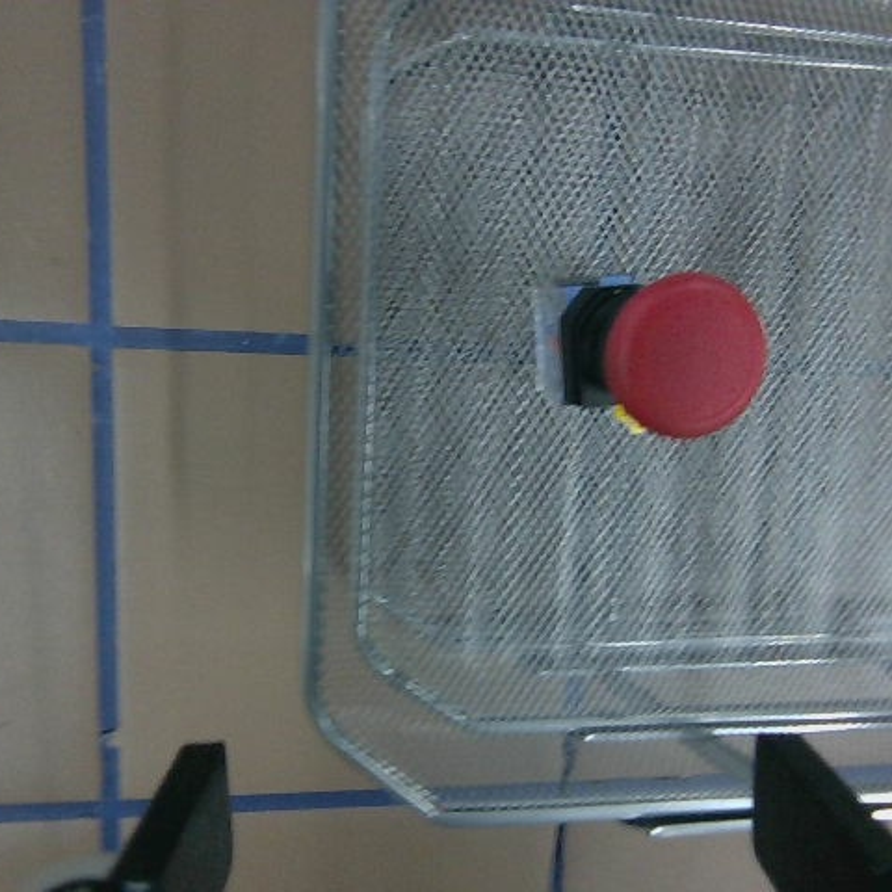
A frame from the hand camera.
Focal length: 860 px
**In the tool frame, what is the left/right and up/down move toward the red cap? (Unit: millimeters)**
50 mm to the right; 75 mm up

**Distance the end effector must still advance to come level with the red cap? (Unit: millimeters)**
about 51 mm

